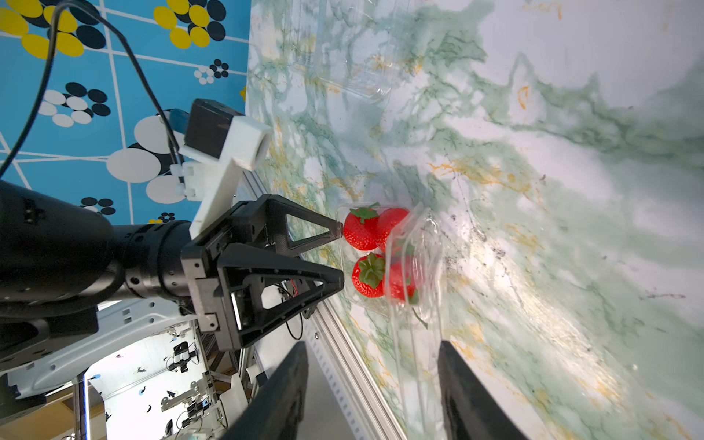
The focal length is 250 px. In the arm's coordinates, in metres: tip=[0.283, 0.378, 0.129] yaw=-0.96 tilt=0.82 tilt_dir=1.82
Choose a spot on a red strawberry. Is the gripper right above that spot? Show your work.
Red strawberry: at (367, 272)
Spot straight below the gripper: (482, 268)
Gap right in the picture ~ -0.080 m
Gap up in the picture ~ -0.018 m
Picture right, in the arm's axes = (cos(yaw), sin(yaw)) = (cos(-0.96), sin(-0.96)) = (0.574, -0.819)
Picture up, in the arm's axes = (-sin(yaw), cos(yaw)) = (0.819, 0.574)
Move = gap right * picture right + gap up * picture up = -0.080 * (0.574, -0.819) + (-0.018) * (0.819, 0.574) = (-0.061, 0.055) m
Target = tip + move = (0.283, 0.378) + (-0.061, 0.055) = (0.222, 0.433) m
Distance to move = sqrt((-0.061)**2 + 0.055**2) = 0.082 m
Lined up (within 0.02 m)? 0.082 >= 0.02, so no
